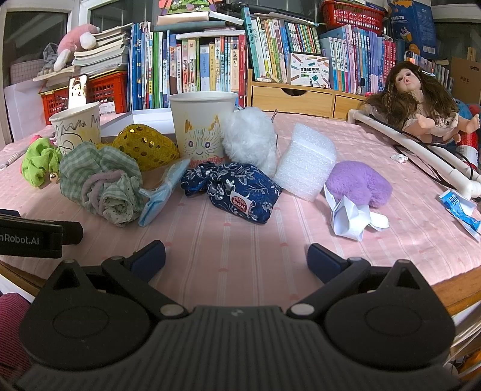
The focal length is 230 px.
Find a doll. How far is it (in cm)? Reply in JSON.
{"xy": [421, 105], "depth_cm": 33.2}
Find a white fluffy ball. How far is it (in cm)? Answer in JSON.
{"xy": [251, 138], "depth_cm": 20.3}
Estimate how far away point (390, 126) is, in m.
0.389
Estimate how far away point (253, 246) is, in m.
0.162
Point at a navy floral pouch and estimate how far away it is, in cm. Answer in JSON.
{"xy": [237, 189], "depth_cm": 18.2}
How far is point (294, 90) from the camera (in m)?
0.578
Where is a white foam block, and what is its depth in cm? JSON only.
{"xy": [305, 162], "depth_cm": 19.8}
